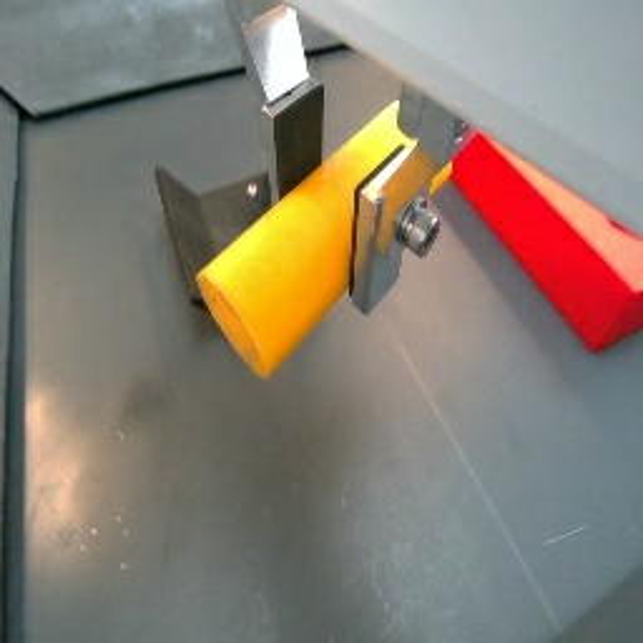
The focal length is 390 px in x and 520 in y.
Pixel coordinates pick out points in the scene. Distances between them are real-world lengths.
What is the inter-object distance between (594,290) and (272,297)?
24.8cm

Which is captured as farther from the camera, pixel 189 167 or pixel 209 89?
pixel 209 89

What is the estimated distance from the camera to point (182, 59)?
17.81 inches

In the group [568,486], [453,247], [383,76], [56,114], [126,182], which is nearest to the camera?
[568,486]

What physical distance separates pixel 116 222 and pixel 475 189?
319 millimetres

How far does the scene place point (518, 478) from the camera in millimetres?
233

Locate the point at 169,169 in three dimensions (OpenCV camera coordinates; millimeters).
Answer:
(-141, -111, 379)

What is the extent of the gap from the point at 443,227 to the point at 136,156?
0.988 ft

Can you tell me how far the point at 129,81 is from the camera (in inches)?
17.20

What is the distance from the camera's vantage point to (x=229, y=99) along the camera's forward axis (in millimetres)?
447

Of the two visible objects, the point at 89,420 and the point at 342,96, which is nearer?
the point at 89,420

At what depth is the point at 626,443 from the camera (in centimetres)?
24.5

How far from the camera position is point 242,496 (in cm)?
22.5

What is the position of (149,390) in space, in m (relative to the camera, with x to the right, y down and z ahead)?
(-0.109, 0.034, 0.258)

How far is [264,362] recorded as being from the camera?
0.131 metres

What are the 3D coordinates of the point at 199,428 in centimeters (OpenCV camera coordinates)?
(-7.2, 5.0, 24.6)

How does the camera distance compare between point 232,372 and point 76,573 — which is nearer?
point 76,573

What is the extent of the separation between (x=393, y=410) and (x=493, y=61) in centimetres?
20.8

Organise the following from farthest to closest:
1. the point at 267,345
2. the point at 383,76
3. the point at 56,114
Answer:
the point at 383,76 → the point at 56,114 → the point at 267,345

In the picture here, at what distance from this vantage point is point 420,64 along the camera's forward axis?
0.233ft

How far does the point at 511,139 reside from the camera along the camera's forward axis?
0.065m

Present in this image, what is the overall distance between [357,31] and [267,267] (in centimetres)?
6.6

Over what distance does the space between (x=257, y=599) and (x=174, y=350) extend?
137mm
